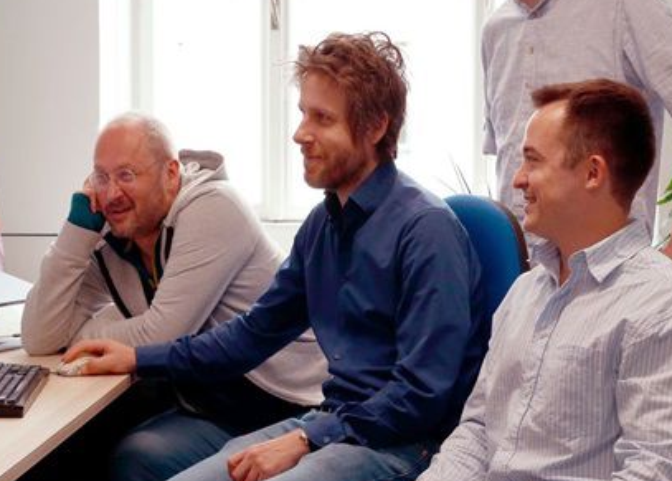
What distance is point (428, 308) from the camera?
215cm

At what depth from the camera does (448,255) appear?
7.16 ft

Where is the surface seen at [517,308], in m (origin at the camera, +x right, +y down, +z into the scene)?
(0.27, 0.10, 1.95)

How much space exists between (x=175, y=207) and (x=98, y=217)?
0.57 feet

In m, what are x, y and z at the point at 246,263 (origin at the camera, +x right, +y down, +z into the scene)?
(-0.19, 0.05, 2.78)

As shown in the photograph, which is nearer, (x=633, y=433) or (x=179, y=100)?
(x=633, y=433)

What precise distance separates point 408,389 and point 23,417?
2.08 feet

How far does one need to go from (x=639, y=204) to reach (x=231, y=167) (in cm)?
243

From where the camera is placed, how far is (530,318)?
189 cm

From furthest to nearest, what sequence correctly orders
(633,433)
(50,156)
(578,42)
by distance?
(50,156)
(578,42)
(633,433)

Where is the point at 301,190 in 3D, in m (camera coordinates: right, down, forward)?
(-0.13, -0.18, 4.80)

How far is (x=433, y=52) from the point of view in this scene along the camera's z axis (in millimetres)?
4752

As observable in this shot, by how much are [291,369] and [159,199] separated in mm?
460

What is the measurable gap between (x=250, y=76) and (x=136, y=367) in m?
2.42

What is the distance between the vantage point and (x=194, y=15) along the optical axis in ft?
15.7

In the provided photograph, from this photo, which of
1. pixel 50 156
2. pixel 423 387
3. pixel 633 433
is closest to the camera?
pixel 633 433

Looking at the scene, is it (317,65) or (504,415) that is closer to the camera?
(504,415)

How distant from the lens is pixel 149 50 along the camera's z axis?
481cm

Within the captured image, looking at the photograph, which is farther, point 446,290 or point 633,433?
point 446,290

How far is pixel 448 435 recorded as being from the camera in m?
2.22

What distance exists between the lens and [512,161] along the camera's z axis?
2.77m

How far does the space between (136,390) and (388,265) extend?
2.74ft

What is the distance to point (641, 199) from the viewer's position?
2646mm
